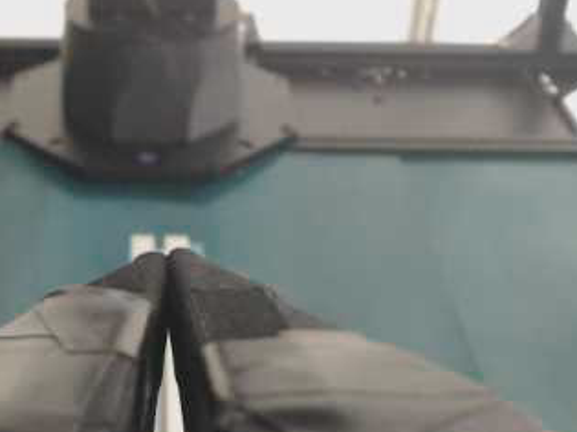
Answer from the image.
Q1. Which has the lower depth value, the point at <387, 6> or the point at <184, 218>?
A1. point at <184, 218>

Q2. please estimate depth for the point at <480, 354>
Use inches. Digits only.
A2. 23.6

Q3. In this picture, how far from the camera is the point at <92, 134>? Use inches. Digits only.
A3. 29.3

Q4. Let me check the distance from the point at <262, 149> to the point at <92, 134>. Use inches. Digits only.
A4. 4.3

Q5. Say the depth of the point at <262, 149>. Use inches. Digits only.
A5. 29.6

